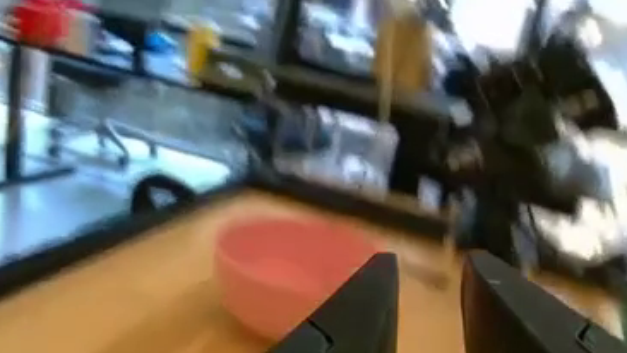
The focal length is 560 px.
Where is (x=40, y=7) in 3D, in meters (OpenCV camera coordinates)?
(-1.015, -0.634, 2.220)

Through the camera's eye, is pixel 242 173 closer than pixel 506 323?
No

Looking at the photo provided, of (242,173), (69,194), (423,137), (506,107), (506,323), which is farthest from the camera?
(69,194)

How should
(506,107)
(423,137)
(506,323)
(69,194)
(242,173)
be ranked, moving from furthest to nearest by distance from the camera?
1. (69,194)
2. (423,137)
3. (242,173)
4. (506,107)
5. (506,323)

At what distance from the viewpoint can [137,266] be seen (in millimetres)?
529

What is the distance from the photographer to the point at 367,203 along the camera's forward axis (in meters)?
0.807

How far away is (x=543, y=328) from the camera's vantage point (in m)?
0.068

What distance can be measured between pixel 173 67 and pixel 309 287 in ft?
6.161

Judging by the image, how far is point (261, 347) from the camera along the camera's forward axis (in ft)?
1.443

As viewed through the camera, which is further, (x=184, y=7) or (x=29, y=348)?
(x=184, y=7)

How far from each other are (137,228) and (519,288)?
21.73 inches

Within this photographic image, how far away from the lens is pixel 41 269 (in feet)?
1.575

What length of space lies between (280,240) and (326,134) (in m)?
1.848

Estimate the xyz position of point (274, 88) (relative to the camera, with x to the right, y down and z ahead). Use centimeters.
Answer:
(-7.5, -18.1, 115.9)

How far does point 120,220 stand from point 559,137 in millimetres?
459

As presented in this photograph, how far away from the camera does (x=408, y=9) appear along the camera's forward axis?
47.62 inches

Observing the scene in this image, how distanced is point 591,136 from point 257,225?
1.168 ft

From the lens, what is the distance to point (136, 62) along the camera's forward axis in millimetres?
2267

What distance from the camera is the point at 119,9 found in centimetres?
335.4

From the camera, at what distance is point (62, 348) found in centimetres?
40.0

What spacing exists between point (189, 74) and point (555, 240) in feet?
5.421

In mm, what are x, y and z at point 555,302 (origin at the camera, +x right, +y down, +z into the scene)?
(35, 18, 77)

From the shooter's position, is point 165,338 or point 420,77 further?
point 420,77
